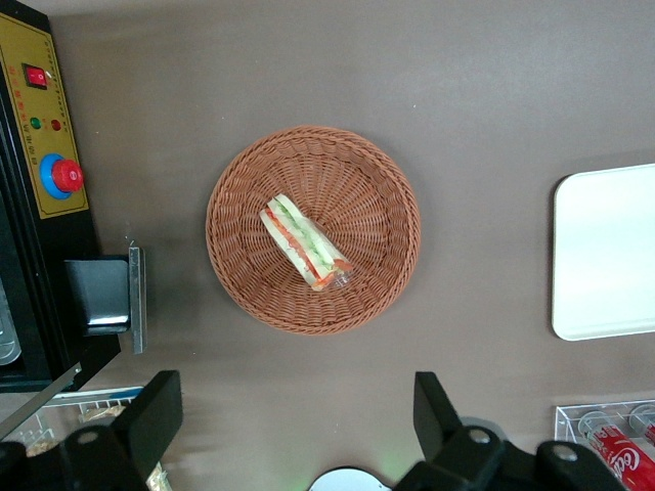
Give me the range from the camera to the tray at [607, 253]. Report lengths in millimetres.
593 mm
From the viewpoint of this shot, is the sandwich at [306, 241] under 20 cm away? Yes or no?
no
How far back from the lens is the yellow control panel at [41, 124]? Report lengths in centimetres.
48.6 cm
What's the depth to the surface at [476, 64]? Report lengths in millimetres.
528 mm
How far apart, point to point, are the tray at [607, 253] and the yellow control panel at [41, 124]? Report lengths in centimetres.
79.6 cm
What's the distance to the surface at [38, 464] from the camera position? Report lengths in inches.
4.0 in
